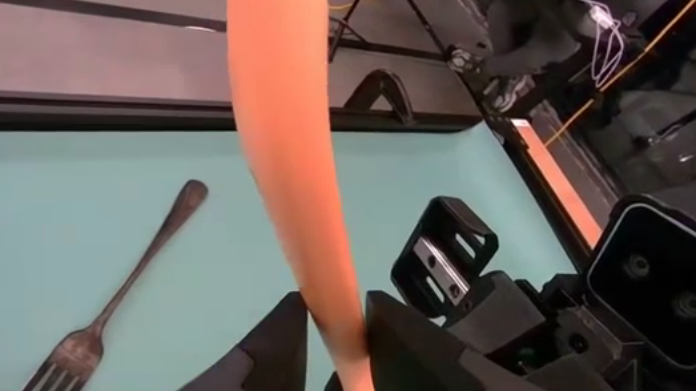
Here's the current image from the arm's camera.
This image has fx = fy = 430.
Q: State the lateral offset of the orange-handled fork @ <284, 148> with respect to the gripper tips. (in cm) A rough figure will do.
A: The arm's lateral step to align the jaws with the orange-handled fork @ <284, 148> is 1 centimetre to the left.
